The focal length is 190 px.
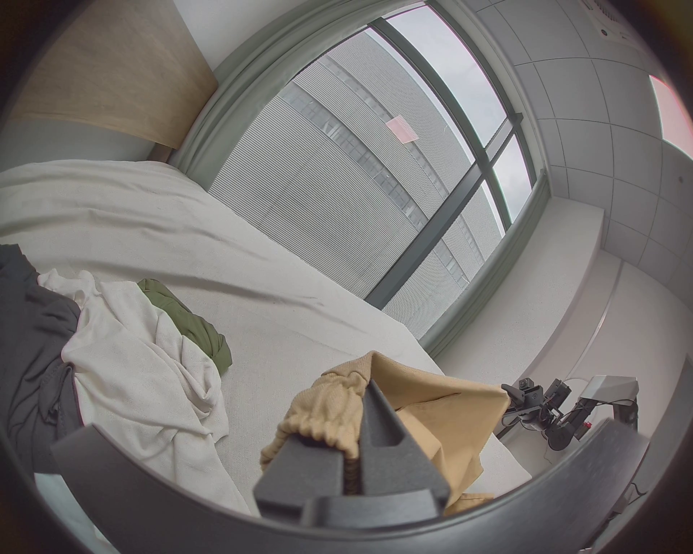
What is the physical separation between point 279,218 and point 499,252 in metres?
1.998

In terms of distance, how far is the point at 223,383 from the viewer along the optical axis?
19.4cm

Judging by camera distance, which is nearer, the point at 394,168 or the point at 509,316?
the point at 394,168

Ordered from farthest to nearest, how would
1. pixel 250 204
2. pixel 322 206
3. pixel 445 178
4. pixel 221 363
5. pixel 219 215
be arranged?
1. pixel 445 178
2. pixel 322 206
3. pixel 250 204
4. pixel 219 215
5. pixel 221 363

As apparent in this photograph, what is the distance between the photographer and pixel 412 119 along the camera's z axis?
3.376 ft

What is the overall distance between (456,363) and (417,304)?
83.5 centimetres

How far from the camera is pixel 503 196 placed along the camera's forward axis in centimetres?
150.6

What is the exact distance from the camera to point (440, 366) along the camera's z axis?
1.749 metres

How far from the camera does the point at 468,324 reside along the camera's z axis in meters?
1.750

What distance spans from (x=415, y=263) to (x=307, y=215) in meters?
0.844

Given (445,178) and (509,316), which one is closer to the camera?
(445,178)

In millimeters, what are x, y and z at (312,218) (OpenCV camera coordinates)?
(-211, -359, 1115)

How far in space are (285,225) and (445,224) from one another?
1.156 metres

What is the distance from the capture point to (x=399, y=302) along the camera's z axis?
1503mm

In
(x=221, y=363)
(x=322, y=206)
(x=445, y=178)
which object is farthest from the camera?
(x=445, y=178)

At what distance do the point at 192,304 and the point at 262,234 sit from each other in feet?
2.342

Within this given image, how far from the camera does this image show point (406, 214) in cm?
132.8

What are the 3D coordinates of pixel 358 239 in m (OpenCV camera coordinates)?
(0.085, -0.261, 1.279)

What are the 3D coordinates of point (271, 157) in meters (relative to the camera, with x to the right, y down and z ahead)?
(-0.417, -0.670, 0.894)

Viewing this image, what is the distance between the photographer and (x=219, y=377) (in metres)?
0.177

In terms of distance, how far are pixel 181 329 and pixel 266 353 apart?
15.0cm

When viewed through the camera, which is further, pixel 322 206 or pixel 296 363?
pixel 322 206

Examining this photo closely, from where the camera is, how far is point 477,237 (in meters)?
1.539
